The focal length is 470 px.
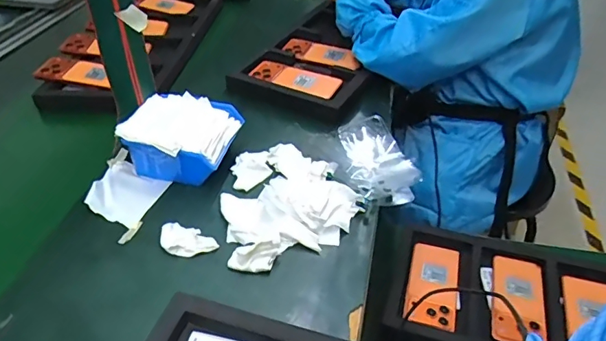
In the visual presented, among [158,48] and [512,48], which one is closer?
[512,48]

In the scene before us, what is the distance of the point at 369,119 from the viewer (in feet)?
2.47

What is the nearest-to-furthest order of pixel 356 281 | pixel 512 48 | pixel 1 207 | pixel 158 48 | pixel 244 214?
pixel 356 281 → pixel 244 214 → pixel 512 48 → pixel 158 48 → pixel 1 207

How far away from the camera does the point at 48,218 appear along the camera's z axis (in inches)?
59.77

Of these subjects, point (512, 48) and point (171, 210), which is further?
point (512, 48)

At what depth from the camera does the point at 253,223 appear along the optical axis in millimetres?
572

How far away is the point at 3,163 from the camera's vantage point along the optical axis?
142.9 cm

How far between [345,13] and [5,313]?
699 millimetres

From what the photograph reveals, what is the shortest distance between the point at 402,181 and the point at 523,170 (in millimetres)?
479

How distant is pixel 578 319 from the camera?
71.5 centimetres

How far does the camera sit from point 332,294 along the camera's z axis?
518mm

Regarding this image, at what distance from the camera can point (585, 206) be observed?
1.72m

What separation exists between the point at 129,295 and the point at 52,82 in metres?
0.52

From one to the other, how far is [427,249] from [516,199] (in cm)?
33.9

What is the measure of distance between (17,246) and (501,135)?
1.45 metres

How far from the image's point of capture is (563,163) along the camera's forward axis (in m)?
1.87

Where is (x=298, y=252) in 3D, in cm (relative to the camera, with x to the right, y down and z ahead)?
(-0.5, 9.9, 56.4)

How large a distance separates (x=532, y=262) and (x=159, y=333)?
0.62m

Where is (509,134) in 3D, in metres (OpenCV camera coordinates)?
(0.414, -0.072, 0.940)

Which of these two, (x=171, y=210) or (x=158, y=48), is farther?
(x=158, y=48)

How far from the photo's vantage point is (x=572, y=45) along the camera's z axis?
2.825 ft

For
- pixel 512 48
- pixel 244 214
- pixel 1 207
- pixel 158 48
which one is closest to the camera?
pixel 244 214

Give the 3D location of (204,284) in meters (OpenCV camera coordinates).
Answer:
(-0.109, 0.125, 0.516)
